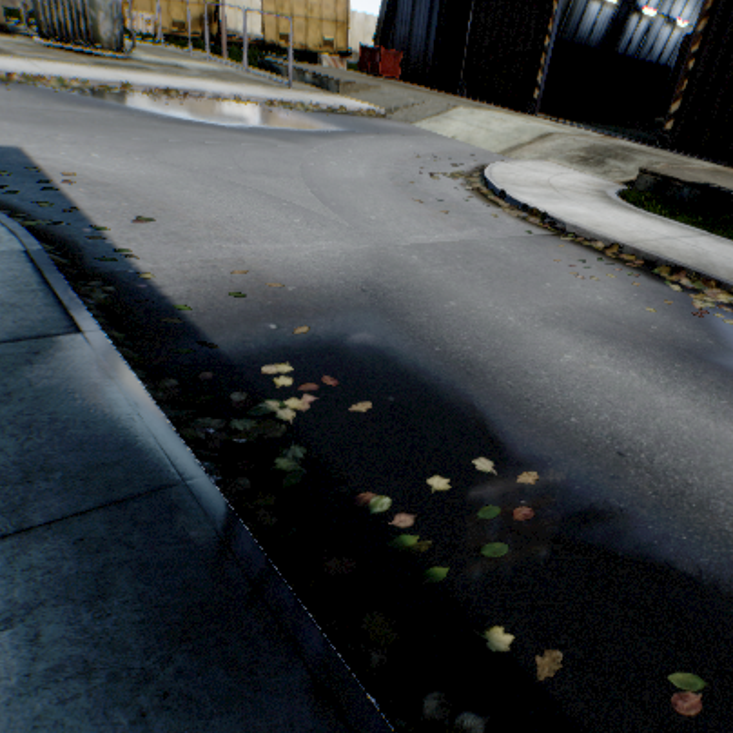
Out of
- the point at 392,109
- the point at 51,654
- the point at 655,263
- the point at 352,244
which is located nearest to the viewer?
the point at 51,654

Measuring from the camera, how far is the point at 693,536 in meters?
3.28

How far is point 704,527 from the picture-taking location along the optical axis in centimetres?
336

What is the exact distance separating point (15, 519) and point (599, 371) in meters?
4.49

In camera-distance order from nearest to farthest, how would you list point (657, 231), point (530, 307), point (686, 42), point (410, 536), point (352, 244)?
point (410, 536), point (530, 307), point (352, 244), point (657, 231), point (686, 42)

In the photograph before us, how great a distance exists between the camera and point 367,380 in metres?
4.61

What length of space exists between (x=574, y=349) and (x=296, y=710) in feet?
14.6

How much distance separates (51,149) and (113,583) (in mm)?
9377

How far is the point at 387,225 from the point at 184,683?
7367 mm

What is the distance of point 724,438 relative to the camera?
4.34m

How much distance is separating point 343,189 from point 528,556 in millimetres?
8461

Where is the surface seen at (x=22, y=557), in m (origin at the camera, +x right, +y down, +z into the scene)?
(-1.42, 0.81, 2.59)

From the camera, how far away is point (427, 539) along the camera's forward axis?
122 inches

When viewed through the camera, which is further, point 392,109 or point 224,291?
point 392,109

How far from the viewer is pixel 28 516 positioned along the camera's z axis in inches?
110

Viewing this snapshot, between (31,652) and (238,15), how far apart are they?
50.9 meters

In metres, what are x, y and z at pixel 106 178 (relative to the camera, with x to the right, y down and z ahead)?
(-3.55, -2.58, 8.93)

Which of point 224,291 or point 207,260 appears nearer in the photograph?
point 224,291

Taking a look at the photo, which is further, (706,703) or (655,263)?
(655,263)

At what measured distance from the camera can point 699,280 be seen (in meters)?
7.93

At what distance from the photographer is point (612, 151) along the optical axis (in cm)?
1637

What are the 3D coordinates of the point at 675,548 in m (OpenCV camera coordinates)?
(1.84, 1.08, 3.17)

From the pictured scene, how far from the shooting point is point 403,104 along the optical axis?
865 inches
